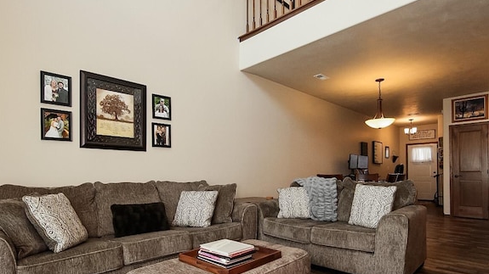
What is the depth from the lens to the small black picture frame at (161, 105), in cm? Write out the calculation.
Edges: (161, 95), (161, 120)
True size across the line of sight ≈ 29.4 cm
Size in the image = 120 - 95 = 25 px
Focal length ≈ 300 px
Depth = focal length · true size / size in the image = 300 · 29.4 / 25 = 352.8 cm
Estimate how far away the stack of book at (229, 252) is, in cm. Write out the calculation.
Edges: (199, 246), (251, 258)
True size across the line of sight ≈ 31.4 cm
Size in the image = √((251 - 199)² + (258 - 246)²) = 53 px
Depth = focal length · true size / size in the image = 300 · 31.4 / 53 = 177.7 cm
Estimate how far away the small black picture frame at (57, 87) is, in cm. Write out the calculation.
Edges: (56, 73), (56, 105)
True size across the line of sight ≈ 29.0 cm
Size in the image = 105 - 73 = 32 px
Depth = focal length · true size / size in the image = 300 · 29.0 / 32 = 271.9 cm
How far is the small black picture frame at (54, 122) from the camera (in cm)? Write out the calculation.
Edges: (56, 109), (56, 140)
True size across the line of sight ≈ 28.5 cm
Size in the image = 140 - 109 = 31 px
Depth = focal length · true size / size in the image = 300 · 28.5 / 31 = 275.8 cm
